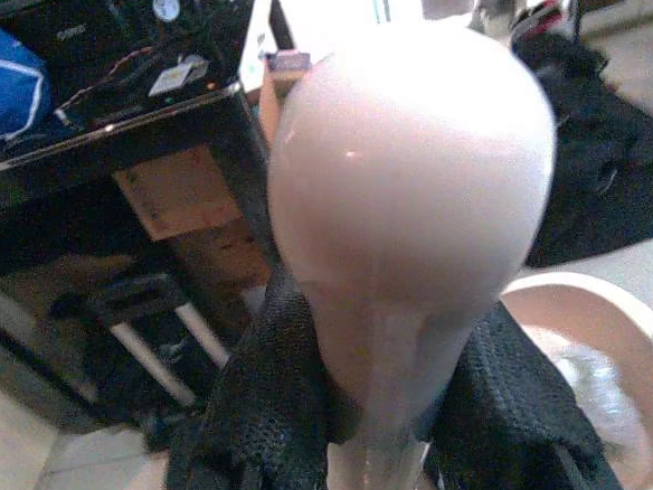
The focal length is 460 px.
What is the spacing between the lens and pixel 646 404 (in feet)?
1.321

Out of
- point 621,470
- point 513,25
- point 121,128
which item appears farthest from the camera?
point 513,25

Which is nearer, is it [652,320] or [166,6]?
[652,320]

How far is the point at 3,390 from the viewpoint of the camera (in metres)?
0.921

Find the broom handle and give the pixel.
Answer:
[407, 204]

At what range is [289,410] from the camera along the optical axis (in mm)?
59

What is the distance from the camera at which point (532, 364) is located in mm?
64

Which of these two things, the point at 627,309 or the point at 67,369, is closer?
the point at 627,309

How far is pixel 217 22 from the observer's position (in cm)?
74.4

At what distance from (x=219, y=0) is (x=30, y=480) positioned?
1.029 meters

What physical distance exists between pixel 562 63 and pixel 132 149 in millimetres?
1012

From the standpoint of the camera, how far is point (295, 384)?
62 millimetres

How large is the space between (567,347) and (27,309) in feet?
3.233

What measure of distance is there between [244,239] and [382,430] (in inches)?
32.30

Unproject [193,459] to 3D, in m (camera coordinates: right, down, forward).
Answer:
(-0.017, 0.027, 0.057)

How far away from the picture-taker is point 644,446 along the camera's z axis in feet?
1.324

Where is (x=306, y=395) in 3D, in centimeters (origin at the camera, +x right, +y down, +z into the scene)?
(-0.3, 2.0, 6.2)

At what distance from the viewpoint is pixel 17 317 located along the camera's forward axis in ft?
3.001
